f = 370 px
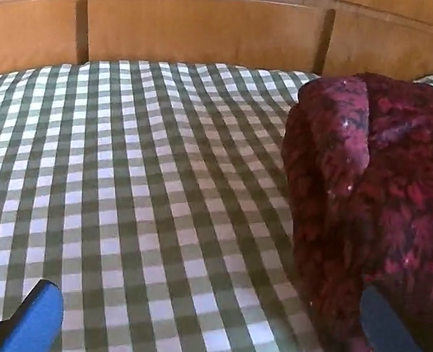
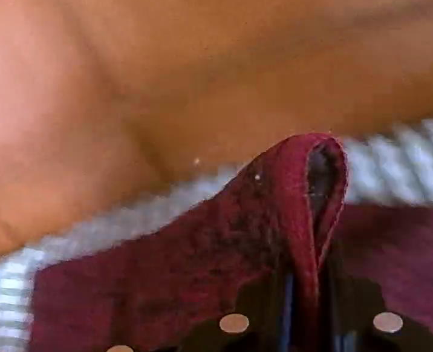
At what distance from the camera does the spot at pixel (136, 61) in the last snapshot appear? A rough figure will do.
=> about 408 millimetres
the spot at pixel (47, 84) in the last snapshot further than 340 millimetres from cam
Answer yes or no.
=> yes
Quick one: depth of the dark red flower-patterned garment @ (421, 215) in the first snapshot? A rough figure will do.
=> about 155 millimetres
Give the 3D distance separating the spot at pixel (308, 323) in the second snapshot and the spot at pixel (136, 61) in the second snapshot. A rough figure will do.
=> about 377 millimetres
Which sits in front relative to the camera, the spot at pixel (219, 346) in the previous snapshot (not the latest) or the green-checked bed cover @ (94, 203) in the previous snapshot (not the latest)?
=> the spot at pixel (219, 346) in the previous snapshot (not the latest)
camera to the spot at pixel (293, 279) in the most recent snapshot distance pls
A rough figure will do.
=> about 95 millimetres
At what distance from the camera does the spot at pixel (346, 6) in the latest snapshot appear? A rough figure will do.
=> about 329 millimetres
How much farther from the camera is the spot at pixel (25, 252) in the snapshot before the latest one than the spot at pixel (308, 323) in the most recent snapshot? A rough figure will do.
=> 149 millimetres
